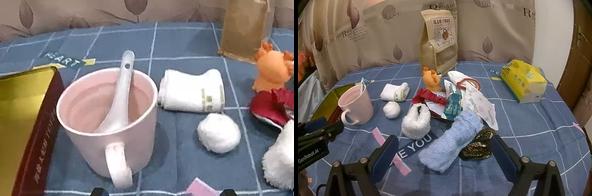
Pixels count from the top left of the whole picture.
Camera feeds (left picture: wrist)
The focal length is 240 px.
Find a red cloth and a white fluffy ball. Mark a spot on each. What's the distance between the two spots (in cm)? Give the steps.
Red cloth: pixel (275, 107), depth ≈ 26.1 cm
White fluffy ball: pixel (219, 132), depth ≈ 24.2 cm
Offset in the image plane ≈ 8.0 cm
Depth offset = 26.1 - 24.2 = 1.9 cm
Distance = sqrt(offset in the image plane^2 + depth offset^2) = sqrt(8.0^2 + 1.9^2) = 8.2 cm
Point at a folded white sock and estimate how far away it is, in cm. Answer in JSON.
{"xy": [193, 92], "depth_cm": 29.4}
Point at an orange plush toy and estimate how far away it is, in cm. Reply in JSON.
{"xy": [275, 68], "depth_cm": 27.9}
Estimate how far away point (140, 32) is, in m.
0.475
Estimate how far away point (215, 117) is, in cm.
25.3
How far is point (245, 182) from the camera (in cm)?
23.1
